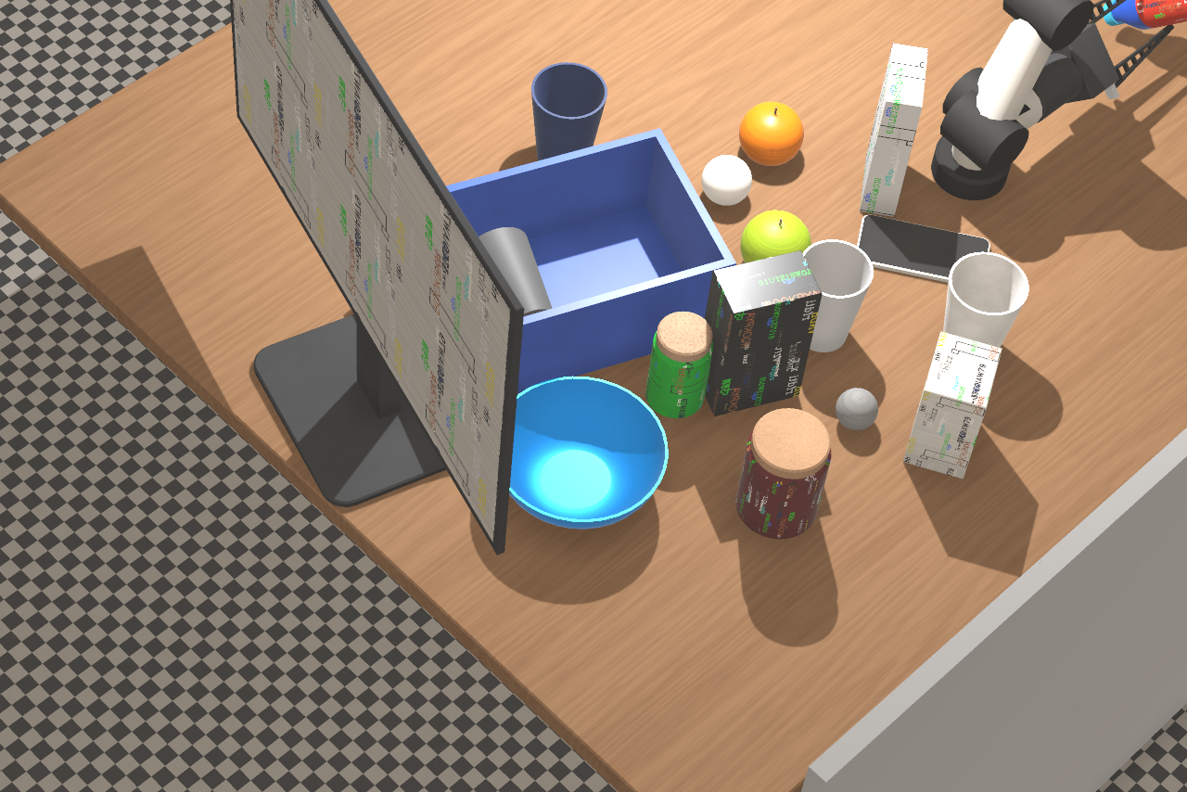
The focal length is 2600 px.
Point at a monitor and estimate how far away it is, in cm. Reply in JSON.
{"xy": [387, 274], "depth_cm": 245.5}
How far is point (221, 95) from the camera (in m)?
2.97
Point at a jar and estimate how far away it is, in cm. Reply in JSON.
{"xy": [679, 364], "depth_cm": 266.7}
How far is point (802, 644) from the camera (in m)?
2.59
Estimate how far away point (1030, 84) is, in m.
2.83
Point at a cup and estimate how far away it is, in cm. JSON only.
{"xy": [567, 108], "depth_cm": 292.9}
